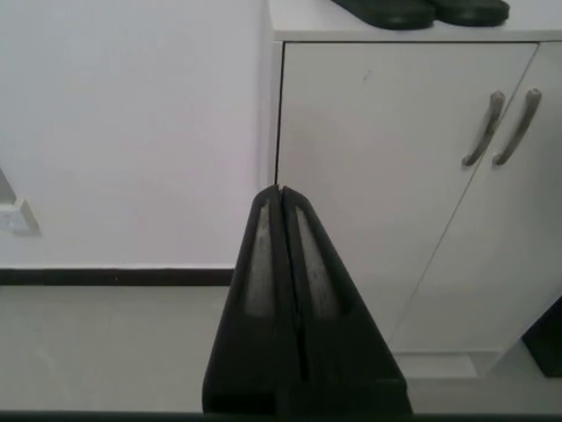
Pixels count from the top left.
Give a pixel on a white cabinet, and its distance along the optical axis in cm. If something is missing from the image, reply "can't see it".

(379, 176), 51.6 cm

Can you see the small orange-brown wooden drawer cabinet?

No.

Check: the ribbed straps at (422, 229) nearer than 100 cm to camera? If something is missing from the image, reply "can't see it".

can't see it

